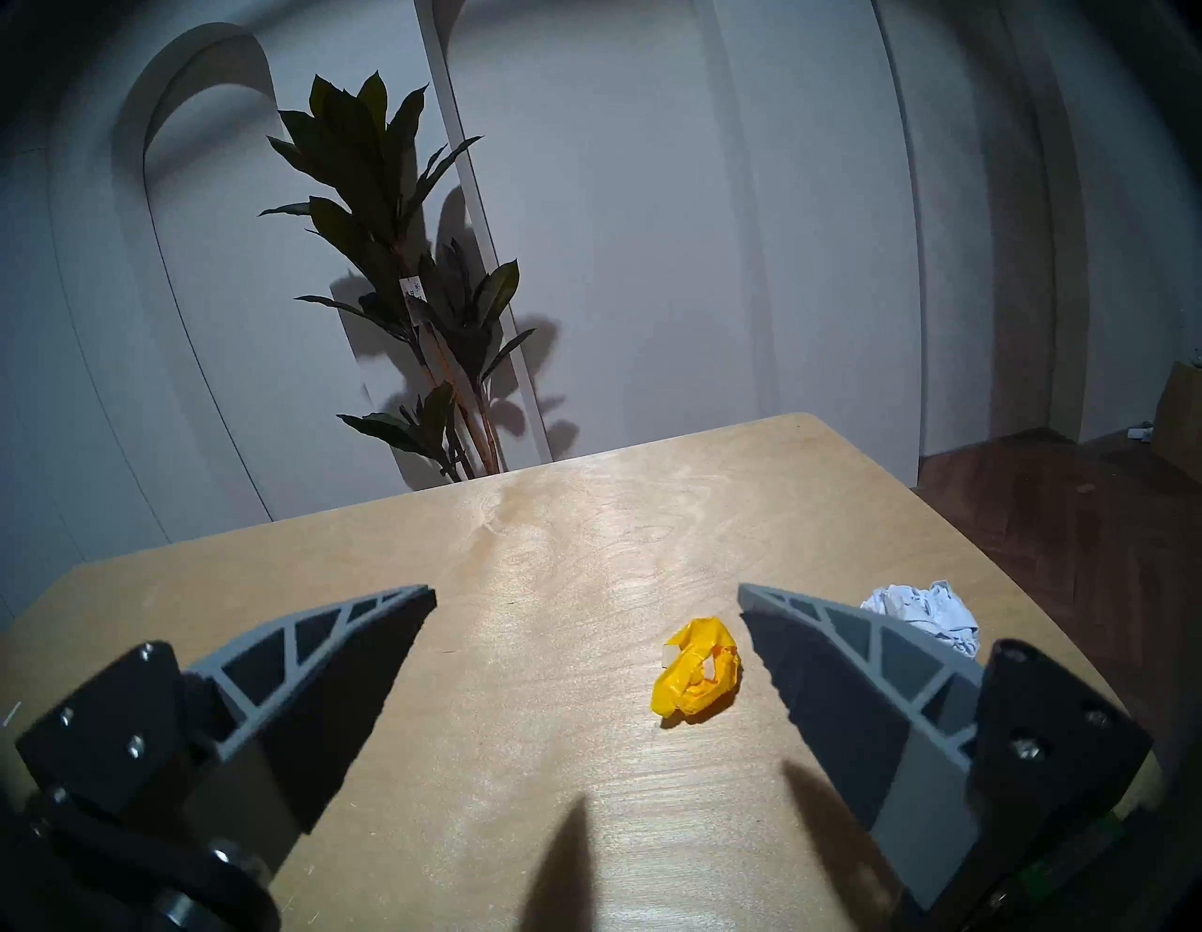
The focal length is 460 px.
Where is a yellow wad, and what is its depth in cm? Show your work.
Pixel: (697, 668)
Endpoints: (651, 701), (734, 641)
Span in pixels = sqrt((734 - 651)^2 + (701 - 641)^2) = 102 px
Real span ≈ 4.5 cm
Depth = focal length * real span / span in pixels = 460 * 4.5 / 102 = 20.3 cm
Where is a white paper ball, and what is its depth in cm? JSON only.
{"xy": [926, 611], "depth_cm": 18.6}
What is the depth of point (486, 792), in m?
0.180
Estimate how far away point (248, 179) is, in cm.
134.0
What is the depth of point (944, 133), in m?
1.236
